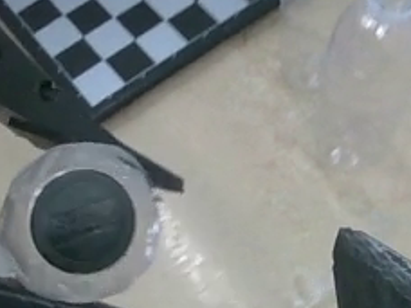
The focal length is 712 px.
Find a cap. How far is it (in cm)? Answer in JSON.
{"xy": [85, 217], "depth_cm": 21.8}
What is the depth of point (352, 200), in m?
0.585
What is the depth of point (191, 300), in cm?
55.8
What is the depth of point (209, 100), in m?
0.646
